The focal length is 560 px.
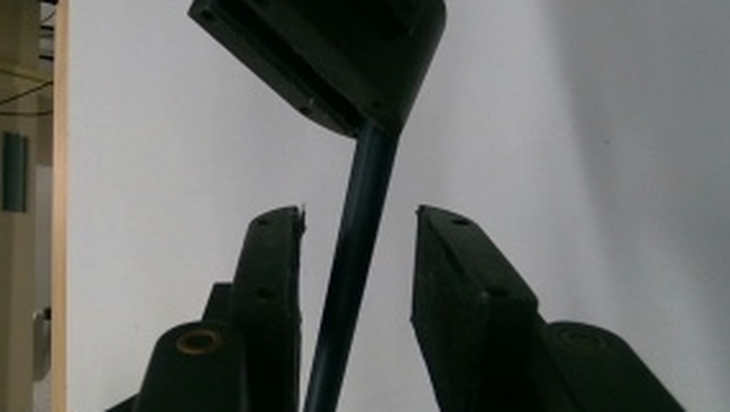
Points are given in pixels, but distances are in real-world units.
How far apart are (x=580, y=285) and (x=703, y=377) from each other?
3.4 cm

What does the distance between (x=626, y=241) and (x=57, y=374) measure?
46.7 cm

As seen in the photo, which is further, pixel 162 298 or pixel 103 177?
pixel 103 177

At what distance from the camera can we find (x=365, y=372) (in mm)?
202

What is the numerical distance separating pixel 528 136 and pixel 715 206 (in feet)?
0.165

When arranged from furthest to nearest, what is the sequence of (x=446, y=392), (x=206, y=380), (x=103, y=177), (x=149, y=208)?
(x=103, y=177)
(x=149, y=208)
(x=446, y=392)
(x=206, y=380)

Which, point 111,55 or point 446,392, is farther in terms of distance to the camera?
point 111,55

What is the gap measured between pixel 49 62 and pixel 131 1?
4.715 ft

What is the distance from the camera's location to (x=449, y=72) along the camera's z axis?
0.626ft

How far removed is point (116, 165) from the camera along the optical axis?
14.21 inches

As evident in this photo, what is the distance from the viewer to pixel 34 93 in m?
1.474

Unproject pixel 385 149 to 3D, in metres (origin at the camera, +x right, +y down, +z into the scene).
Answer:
(0.003, -0.011, 0.106)

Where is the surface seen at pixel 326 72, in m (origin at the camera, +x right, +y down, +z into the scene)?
(-0.007, -0.022, 0.093)

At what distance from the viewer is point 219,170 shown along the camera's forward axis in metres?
0.277

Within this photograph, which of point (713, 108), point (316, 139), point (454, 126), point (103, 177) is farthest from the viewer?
point (103, 177)

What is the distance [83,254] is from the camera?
15.20 inches

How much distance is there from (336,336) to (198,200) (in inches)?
8.47

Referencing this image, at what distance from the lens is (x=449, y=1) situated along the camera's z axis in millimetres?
194

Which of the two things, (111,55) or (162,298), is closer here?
(162,298)

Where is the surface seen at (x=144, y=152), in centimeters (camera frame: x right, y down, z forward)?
(-13.7, -3.4, 33.3)

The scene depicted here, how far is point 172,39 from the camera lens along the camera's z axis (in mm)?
322

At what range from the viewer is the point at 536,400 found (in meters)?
0.072

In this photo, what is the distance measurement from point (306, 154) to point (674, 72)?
5.28 inches
